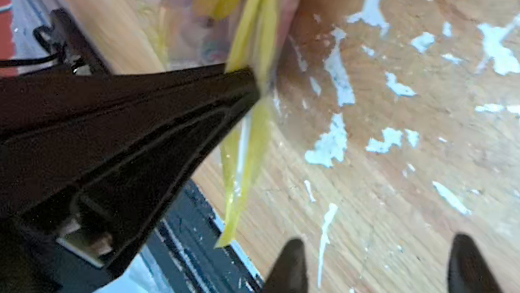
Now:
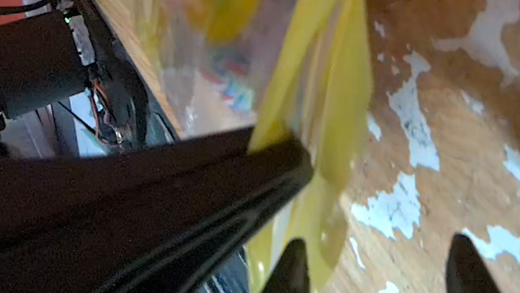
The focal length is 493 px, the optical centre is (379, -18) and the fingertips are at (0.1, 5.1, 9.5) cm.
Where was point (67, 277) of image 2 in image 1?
[141, 119]
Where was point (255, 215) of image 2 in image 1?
[230, 114]
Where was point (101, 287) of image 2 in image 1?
[159, 126]
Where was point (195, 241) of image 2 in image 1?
[199, 117]
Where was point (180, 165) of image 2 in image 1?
[189, 77]
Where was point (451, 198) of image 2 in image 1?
[362, 120]
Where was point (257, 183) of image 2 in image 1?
[230, 88]
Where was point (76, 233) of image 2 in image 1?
[141, 103]
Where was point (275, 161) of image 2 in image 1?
[239, 77]
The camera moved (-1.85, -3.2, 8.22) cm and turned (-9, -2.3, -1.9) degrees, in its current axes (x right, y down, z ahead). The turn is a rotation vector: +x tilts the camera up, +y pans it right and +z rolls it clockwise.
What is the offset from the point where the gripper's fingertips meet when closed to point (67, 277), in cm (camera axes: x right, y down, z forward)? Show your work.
In image 1: (141, 119)
Lens distortion: small
With the camera's turn undone = (141, 119) rotated by (9, 2.3, 1.9) degrees = (168, 30)
Parallax in y = 30 − 277 = -247 px
Pixels from centre = 30 − (-18) = 48 px
Depth = (focal length × move down − pixels from centre × move ahead) ÷ parallax = (493 × (-3.2) − 48 × 8.22) ÷ (-247) = (-1577.6 − 394.56) ÷ (-247) = -1972.16 ÷ (-247) = 8.0 cm
Right of the camera ≈ -5.1 cm
Down from the camera ≈ 4.5 cm
From the fingertips = (right, down, depth) − fingertips = (-5.1, 4.5, 8.0) − (0.1, 5.1, 9.5) = (-5.2, -0.6, -1.5) cm
Would the fingertips close on that exact spot? no
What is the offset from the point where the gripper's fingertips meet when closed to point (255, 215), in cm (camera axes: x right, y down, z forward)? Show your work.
In image 1: (230, 114)
Lens distortion: small
With the camera's turn undone = (230, 114) rotated by (9, 2.3, 1.9) degrees = (252, 28)
Parallax in y = 28 − 215 = -187 px
Pixels from centre = 28 − (-18) = 46 px
Depth = (focal length × move down − pixels from centre × move ahead) ÷ parallax = (493 × (-3.2) − 46 × 8.22) ÷ (-187) = (-1577.6 − 378.12) ÷ (-187) = -1955.72 ÷ (-187) = 10.5 cm
Right of the camera ≈ -2.6 cm
Down from the camera ≈ 4.6 cm
From the fingertips = (right, down, depth) − fingertips = (-2.6, 4.6, 10.5) − (0.1, 5.1, 9.5) = (-2.7, -0.5, 1.0) cm
Would the fingertips close on that exact spot? maybe
